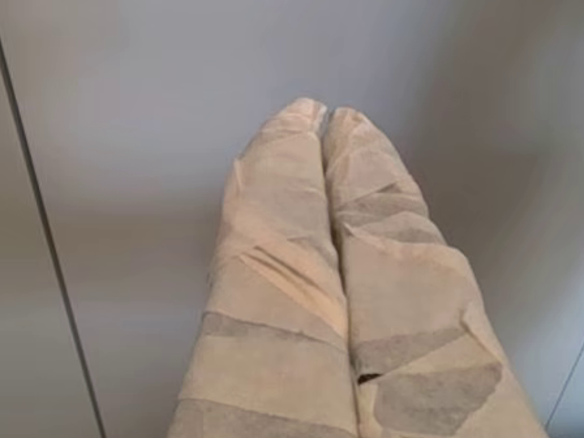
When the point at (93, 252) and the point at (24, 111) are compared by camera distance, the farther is the point at (93, 252).
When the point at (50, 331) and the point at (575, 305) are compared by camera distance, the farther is the point at (575, 305).
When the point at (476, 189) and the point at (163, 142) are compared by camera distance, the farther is the point at (476, 189).
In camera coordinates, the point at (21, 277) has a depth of 0.622 metres.
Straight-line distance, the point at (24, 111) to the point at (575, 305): 0.519 metres.
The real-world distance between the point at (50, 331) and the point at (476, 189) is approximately 0.349 metres.
